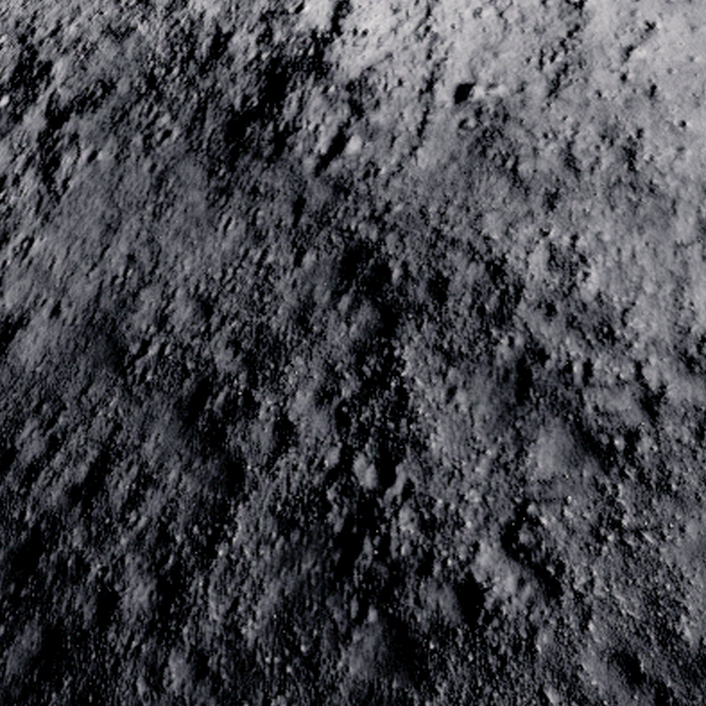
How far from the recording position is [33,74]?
19388 millimetres

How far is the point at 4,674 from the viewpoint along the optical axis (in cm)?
846

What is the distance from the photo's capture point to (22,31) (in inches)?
846

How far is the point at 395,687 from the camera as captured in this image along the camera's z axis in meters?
7.43

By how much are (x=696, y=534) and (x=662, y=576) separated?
77cm

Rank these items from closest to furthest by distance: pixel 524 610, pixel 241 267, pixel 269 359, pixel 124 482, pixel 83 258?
pixel 524 610, pixel 124 482, pixel 269 359, pixel 241 267, pixel 83 258

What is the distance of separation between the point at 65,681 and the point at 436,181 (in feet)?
39.3

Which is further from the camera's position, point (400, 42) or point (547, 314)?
point (400, 42)

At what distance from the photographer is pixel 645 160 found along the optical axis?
12.7 meters

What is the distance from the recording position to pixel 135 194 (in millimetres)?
14775

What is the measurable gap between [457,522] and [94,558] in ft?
20.4

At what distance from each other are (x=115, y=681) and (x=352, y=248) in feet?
30.1

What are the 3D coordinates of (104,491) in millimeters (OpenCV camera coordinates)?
(-4627, 2593, 10001)

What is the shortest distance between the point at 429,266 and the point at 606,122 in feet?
17.7

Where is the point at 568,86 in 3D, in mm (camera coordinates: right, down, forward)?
(4881, -6039, 14679)

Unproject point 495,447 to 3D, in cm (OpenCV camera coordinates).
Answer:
(221, 154, 927)

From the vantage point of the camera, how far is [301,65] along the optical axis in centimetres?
1707

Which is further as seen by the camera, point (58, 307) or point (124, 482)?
point (58, 307)

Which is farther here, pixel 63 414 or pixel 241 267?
pixel 241 267

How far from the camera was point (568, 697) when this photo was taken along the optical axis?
278 inches

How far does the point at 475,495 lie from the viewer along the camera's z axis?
348 inches

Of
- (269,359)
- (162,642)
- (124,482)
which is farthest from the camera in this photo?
(269,359)

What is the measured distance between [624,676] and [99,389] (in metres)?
10.1
